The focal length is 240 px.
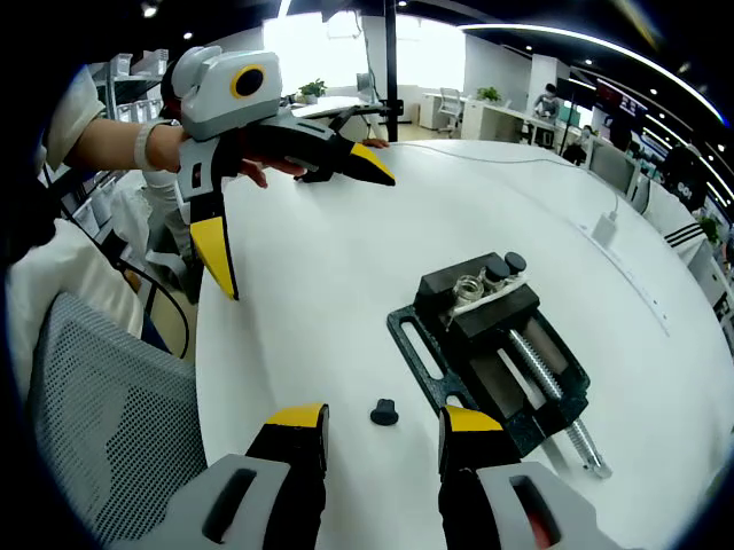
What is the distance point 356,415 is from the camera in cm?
15.2

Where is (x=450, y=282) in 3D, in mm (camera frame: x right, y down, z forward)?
(53, -5, 173)

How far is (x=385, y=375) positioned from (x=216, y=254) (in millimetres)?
138

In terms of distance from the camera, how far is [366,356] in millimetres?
183

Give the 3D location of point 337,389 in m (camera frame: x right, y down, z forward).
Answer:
(-0.029, 0.073, 0.166)

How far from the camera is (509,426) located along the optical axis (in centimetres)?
12.0

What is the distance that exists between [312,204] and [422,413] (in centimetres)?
31.5

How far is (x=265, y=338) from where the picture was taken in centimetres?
19.4

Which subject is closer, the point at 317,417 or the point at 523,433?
the point at 317,417

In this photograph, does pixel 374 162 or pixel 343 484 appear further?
pixel 374 162

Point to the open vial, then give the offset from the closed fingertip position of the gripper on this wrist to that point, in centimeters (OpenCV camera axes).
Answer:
(463, 289), offset (5.7, -6.2, 4.0)

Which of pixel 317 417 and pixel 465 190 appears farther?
pixel 465 190

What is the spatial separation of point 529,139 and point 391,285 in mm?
3841

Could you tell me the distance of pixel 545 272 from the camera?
240 millimetres

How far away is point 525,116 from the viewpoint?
2195 millimetres

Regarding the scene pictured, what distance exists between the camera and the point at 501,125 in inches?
101.32

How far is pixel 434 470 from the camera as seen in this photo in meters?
0.12

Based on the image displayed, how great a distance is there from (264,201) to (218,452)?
0.37 meters
